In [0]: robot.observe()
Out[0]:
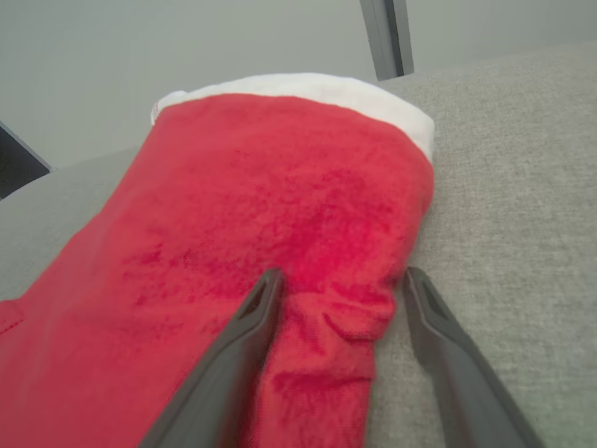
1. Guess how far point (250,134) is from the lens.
4.7 inches, roughly.
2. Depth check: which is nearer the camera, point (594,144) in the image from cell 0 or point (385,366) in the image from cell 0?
Point (385,366) in the image from cell 0.
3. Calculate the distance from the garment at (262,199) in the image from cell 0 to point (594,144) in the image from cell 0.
roughly 5.2 inches
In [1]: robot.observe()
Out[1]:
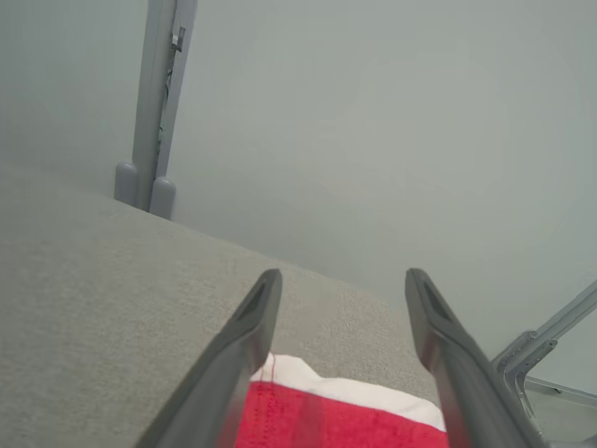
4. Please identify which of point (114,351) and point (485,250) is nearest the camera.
The closer one is point (114,351).
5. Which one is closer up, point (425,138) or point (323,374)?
Point (323,374), it seems.
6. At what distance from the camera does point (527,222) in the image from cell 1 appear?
I'd say 22.9 inches.
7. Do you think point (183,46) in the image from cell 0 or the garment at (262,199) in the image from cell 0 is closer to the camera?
Should be the garment at (262,199) in the image from cell 0.
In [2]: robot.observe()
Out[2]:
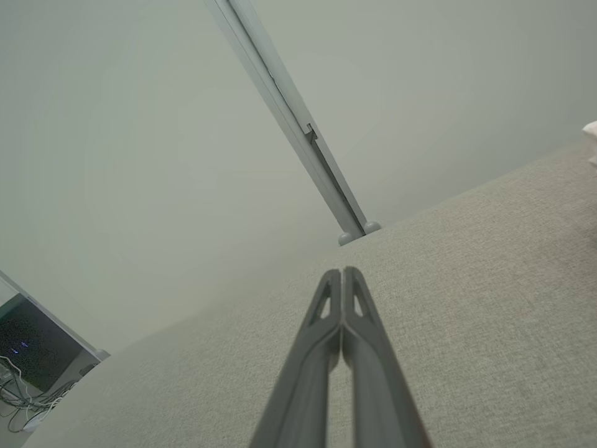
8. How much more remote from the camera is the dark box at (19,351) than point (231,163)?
36.6 inches behind.
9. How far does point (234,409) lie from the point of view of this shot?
9.9 inches.
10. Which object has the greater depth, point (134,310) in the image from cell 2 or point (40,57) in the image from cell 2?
It's point (134,310) in the image from cell 2.
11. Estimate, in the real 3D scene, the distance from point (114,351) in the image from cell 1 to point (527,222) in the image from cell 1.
I get 27.8 inches.
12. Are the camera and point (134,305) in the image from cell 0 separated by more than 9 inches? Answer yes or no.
no
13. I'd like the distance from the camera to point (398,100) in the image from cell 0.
Looks like 4.7 inches.
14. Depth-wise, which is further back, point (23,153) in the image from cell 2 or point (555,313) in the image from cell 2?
Point (23,153) in the image from cell 2 is the more distant one.
